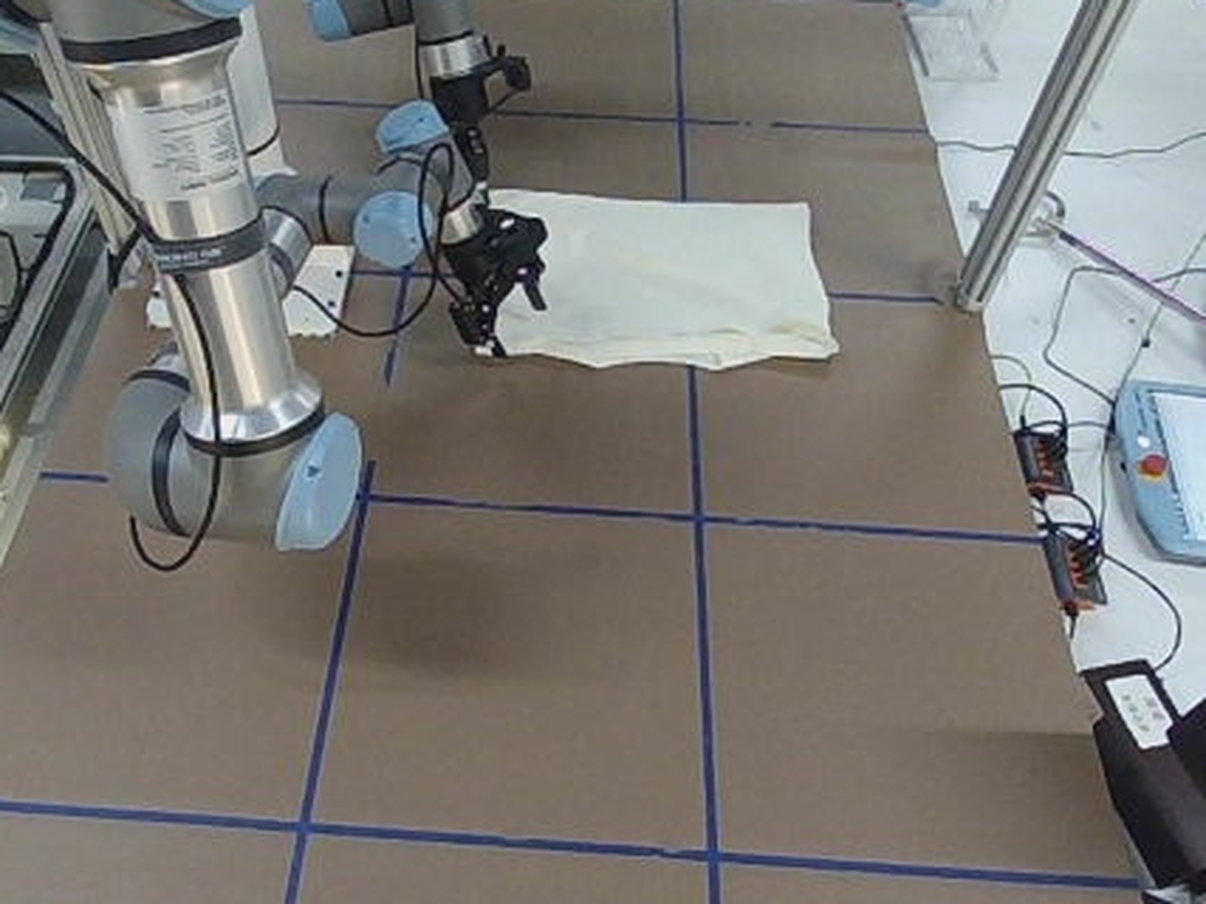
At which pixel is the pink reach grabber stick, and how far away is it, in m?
(1052, 224), 1.685 m
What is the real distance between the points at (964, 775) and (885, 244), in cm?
81.3
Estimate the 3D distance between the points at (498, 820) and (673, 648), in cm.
27.0
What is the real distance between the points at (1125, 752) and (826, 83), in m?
1.205
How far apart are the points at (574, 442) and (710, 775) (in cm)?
45.3
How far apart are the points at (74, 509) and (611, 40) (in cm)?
124.9
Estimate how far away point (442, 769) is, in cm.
105.6
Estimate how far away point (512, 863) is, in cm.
100.0
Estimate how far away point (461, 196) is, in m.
1.199
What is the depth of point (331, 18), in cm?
144.0
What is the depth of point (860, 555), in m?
1.212
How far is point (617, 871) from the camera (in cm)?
99.7
